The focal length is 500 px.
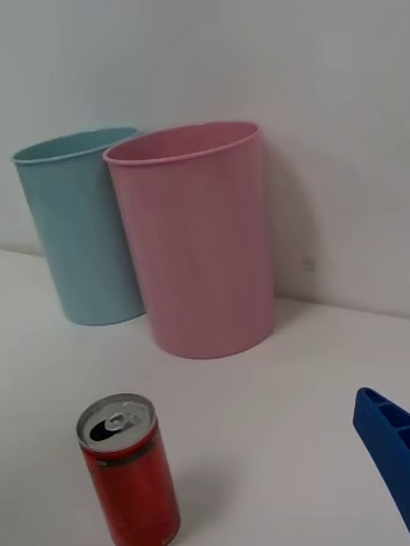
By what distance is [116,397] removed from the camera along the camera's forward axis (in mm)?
341

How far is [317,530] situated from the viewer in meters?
0.347

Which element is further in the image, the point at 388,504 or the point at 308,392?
the point at 308,392

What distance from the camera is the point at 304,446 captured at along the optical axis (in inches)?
16.38

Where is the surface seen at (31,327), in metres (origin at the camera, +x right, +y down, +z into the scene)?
(-0.234, 0.074, 0.659)

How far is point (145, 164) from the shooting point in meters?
0.449

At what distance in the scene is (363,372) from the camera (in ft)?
1.609

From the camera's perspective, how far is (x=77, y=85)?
2.208ft

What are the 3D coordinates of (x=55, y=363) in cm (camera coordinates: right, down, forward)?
(-17.5, 10.6, 57.4)

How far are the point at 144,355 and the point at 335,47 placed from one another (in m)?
0.372

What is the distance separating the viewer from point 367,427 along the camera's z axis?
141 mm

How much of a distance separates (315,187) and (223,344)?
197 mm

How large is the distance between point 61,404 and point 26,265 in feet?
1.409

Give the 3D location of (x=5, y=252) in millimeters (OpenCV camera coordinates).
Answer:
(-385, -39, 942)

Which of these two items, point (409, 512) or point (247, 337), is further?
point (247, 337)

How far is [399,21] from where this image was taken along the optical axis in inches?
17.53

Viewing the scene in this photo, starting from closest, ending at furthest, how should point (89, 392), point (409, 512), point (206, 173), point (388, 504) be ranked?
point (409, 512) < point (388, 504) < point (206, 173) < point (89, 392)

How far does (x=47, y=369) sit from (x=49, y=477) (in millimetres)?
168

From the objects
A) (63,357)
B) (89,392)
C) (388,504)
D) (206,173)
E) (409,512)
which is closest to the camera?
(409,512)

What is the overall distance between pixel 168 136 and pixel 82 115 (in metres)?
0.181

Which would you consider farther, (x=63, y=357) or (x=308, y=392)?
(x=63, y=357)

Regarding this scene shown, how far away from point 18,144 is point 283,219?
468 mm

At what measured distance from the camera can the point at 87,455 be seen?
1.013 feet
